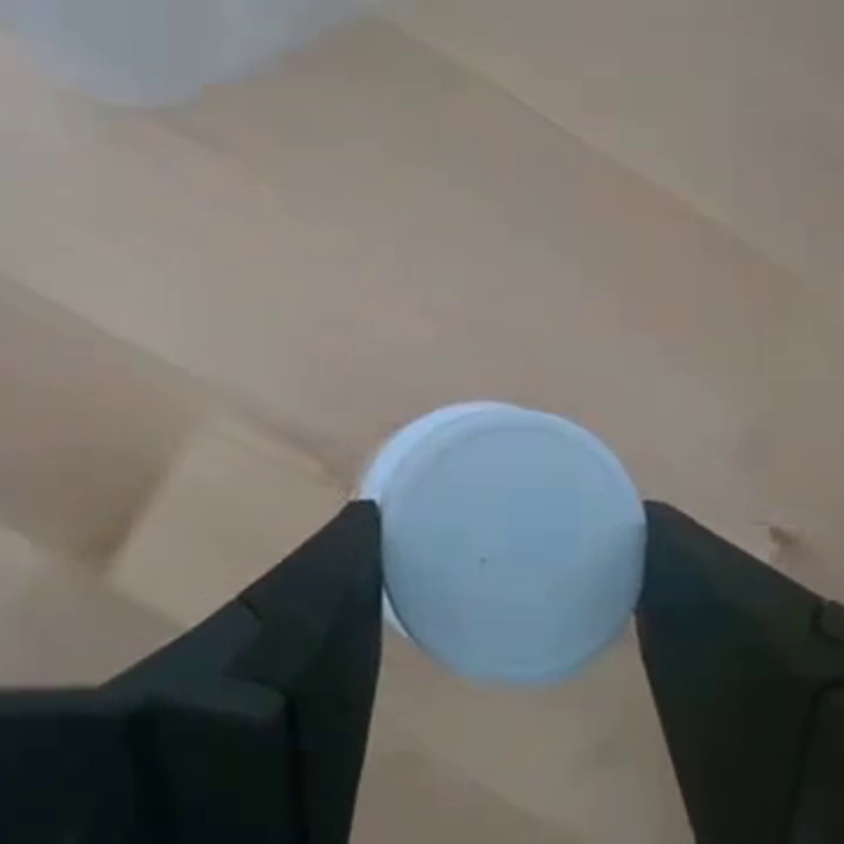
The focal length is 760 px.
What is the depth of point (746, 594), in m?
0.076
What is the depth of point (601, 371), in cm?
17.4
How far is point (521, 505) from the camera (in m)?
0.098
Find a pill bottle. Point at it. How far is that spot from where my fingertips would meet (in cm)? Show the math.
Where the fingertips would meet: at (502, 553), depth ≈ 10.9 cm
Pill bottle: at (505, 545), depth ≈ 9.8 cm
Ahead = object depth - fingertip depth = 9.8 - 10.9 = -1.1 cm
Right of the fingertips ≈ -0.1 cm
Down from the fingertips ≈ -0.3 cm
Distance = sqrt(ahead^2 + right^2 + down^2) = sqrt((-1.1)^2 + (-0.1)^2 + (-0.3)^2) = 1.1 cm
